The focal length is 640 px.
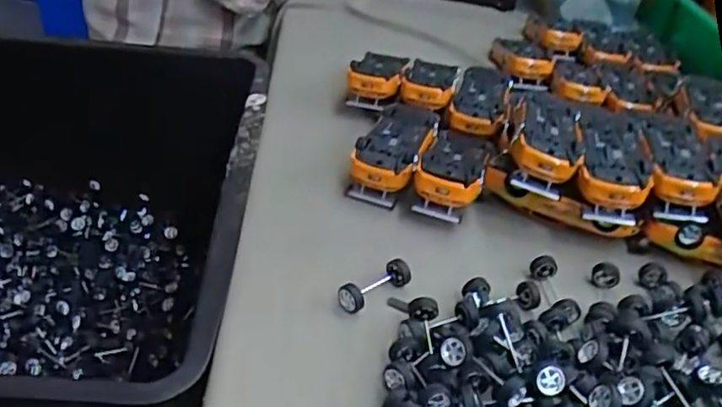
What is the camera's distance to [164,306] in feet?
2.264

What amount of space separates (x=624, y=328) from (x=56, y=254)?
0.637 meters

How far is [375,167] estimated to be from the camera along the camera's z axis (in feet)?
1.668

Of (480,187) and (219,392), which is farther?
(480,187)

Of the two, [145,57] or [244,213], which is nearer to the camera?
[244,213]

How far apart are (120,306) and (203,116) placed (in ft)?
0.865

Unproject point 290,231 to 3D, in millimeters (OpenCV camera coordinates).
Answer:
(-56, 23, 508)

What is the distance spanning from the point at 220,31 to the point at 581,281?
21.82 inches

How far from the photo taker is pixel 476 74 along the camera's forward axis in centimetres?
65.6

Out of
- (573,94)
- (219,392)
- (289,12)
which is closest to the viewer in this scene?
(219,392)

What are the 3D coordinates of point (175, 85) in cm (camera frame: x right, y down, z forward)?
(-21.3, -13.5, 73.0)

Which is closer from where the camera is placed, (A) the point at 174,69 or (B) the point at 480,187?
(B) the point at 480,187

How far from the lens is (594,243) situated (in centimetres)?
50.9

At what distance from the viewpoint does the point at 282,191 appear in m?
0.539

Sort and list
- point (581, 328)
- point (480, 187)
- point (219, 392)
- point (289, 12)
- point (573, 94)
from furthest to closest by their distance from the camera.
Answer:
point (289, 12)
point (573, 94)
point (480, 187)
point (581, 328)
point (219, 392)

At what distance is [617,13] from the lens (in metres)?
0.885

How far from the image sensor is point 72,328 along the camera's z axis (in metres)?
0.632

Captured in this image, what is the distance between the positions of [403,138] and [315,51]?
0.701ft

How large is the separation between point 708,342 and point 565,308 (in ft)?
0.325

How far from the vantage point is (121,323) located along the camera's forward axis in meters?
0.686

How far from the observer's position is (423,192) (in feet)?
1.635

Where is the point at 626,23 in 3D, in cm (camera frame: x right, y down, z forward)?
(36.9, -25.0, 88.4)

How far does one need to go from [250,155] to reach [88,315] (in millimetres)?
284
